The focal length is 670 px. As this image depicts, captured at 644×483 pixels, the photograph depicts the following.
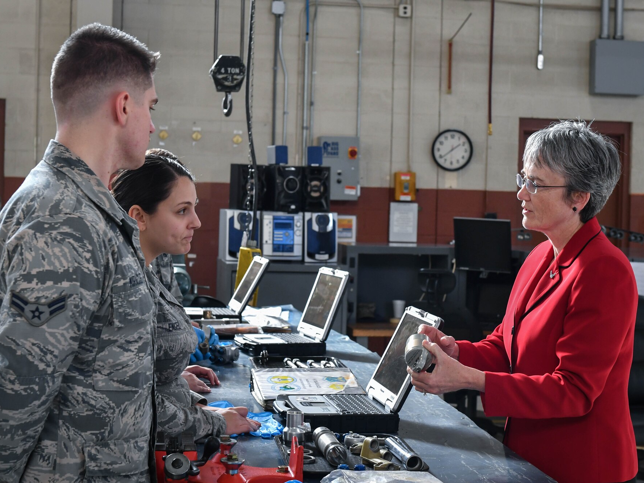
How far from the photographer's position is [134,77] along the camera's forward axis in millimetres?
1195

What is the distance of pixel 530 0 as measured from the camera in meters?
6.93

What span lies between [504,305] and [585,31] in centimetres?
346

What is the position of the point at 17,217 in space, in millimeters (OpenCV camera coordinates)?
(-488, -38, 1065)

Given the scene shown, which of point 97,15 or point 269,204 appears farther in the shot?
point 97,15

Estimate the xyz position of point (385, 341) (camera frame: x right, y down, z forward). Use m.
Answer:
(0.58, 0.91, 6.06)

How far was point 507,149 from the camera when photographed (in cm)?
697

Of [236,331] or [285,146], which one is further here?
[285,146]

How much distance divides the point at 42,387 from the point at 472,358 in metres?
1.20

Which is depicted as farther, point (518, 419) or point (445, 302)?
point (445, 302)

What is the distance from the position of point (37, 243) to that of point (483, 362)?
127 cm

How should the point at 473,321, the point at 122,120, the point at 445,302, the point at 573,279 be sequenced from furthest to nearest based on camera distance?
the point at 445,302, the point at 473,321, the point at 573,279, the point at 122,120

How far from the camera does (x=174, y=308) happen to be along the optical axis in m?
1.68

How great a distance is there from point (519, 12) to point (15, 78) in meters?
5.10

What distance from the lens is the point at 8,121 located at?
20.8 ft

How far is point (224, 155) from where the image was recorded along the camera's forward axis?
21.7ft

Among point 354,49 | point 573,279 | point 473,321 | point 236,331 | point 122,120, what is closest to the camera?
point 122,120

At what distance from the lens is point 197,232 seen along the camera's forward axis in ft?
21.6

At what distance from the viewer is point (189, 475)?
1285 millimetres

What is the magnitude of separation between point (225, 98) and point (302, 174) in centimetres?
150

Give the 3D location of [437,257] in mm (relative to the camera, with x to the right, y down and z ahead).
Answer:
(1016, 140, 5840)

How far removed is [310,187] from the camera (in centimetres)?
486

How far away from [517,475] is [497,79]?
6.07 m
